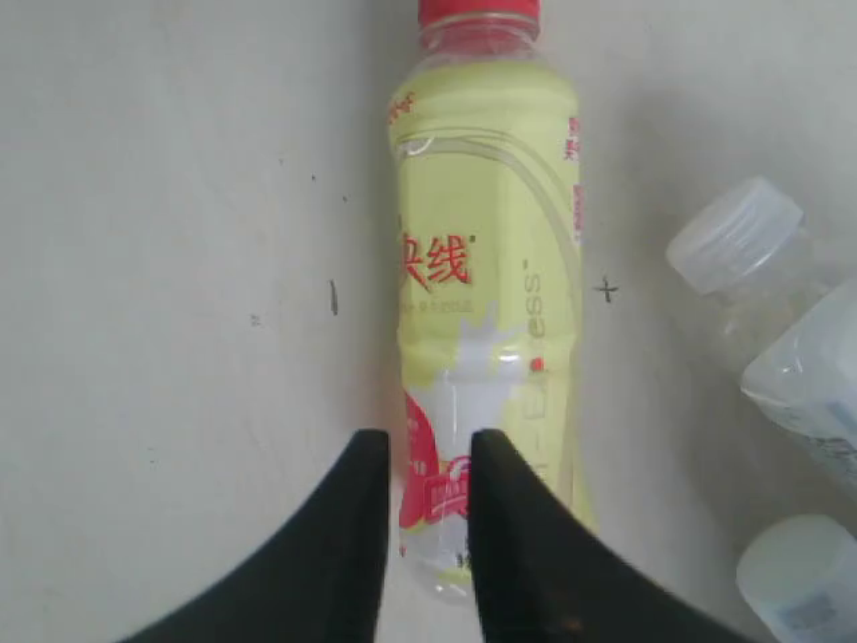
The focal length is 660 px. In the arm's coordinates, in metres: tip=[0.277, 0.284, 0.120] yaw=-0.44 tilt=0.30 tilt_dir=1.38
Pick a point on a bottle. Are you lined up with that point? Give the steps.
Bottle: at (490, 267)
Spot straight below the gripper: (447, 388)
Offset right in the picture ≈ 0.012 m
Offset up in the picture ≈ 0.038 m
Picture right, in the arm's axes = (cos(yaw), sin(yaw)) = (cos(-0.44), sin(-0.44)) = (0.905, -0.426)
Picture up, in the arm's axes = (-sin(yaw), cos(yaw)) = (0.426, 0.905)
Move = offset right × picture right + offset up × picture up = 0.012 × (0.905, -0.426) + 0.038 × (0.426, 0.905) = (0.027, 0.029) m
Goal = tip + move = (0.277, 0.284) + (0.027, 0.029) = (0.304, 0.313) m
Length of the move = √(0.027² + 0.029²) = 0.040 m
Lined up (within 0.02 m)? 0.040 ≥ 0.02, so no
